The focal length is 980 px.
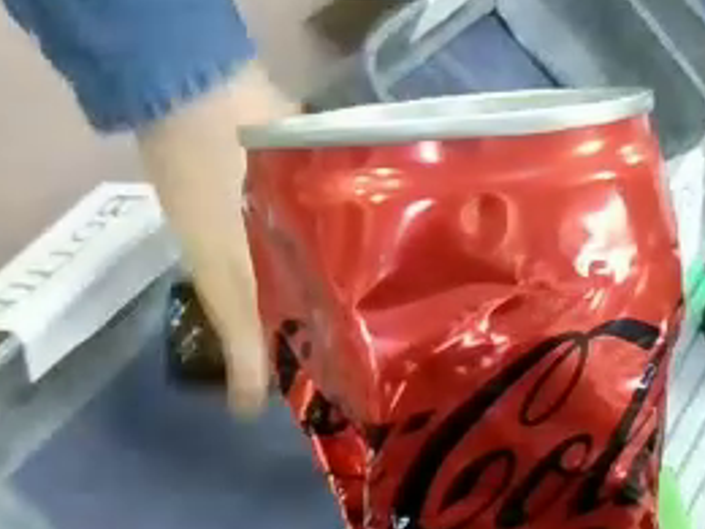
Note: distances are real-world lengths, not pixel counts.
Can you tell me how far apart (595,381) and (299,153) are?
4.0 centimetres

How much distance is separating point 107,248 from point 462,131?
44.5cm

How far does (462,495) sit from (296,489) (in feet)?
1.61

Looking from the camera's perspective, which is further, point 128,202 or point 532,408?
point 128,202

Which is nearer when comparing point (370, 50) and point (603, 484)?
point (603, 484)

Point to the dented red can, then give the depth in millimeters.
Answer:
[481,467], 104 millimeters

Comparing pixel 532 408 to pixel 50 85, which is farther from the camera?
pixel 50 85

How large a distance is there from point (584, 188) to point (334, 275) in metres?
0.03

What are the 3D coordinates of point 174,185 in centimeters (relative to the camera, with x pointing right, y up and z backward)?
(-7.8, 3.5, -42.5)

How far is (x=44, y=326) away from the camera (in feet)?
1.56

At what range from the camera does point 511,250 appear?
98 mm

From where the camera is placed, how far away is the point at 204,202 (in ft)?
1.39

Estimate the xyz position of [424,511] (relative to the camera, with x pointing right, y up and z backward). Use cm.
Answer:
(0.8, -2.7, -10.6)

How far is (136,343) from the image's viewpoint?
581mm

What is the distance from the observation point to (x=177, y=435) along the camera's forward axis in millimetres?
567

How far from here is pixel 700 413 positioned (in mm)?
999

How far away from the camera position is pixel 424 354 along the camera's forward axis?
0.10 meters

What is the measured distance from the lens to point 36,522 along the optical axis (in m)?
0.51
